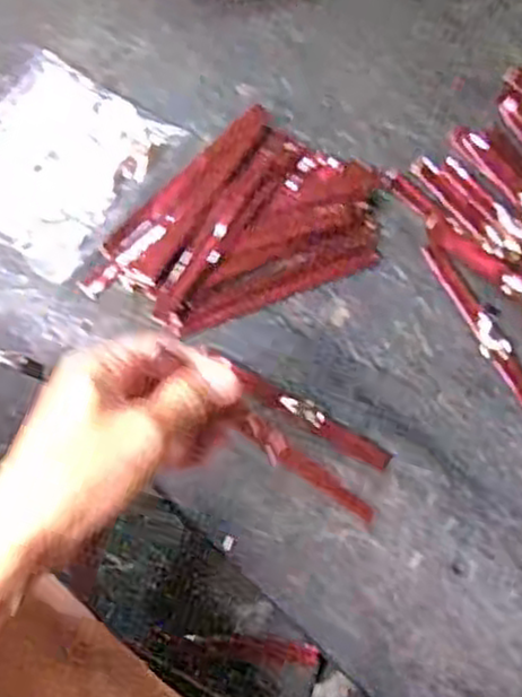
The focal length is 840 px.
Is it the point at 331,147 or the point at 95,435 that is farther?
the point at 331,147

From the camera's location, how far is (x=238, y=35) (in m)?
0.610

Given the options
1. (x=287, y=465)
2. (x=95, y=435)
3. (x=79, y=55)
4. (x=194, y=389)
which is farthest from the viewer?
(x=79, y=55)

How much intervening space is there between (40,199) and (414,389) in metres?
0.280

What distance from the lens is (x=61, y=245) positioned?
0.560 meters

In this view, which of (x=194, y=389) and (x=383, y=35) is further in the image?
(x=383, y=35)

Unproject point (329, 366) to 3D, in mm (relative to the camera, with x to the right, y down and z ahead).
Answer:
(44, 13, 568)

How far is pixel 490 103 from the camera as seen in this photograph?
613 millimetres

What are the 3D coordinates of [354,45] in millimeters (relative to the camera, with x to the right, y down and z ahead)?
(63, -211, 614)

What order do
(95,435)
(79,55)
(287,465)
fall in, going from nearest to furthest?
(95,435)
(287,465)
(79,55)

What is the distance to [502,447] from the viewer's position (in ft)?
1.848

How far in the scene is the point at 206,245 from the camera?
0.557 m

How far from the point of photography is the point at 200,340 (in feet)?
1.832

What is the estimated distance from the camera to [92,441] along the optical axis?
0.361 metres

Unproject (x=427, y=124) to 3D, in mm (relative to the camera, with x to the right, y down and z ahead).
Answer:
(113, -153, 605)

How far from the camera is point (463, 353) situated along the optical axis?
0.573 metres

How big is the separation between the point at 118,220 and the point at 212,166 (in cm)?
7.4

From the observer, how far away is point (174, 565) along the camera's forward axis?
535 mm

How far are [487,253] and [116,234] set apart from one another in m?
0.248

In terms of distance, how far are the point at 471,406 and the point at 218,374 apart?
21.6 cm

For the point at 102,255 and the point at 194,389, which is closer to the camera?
the point at 194,389

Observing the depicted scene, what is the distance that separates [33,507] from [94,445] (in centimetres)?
3.8

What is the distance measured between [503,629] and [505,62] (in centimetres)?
38.5
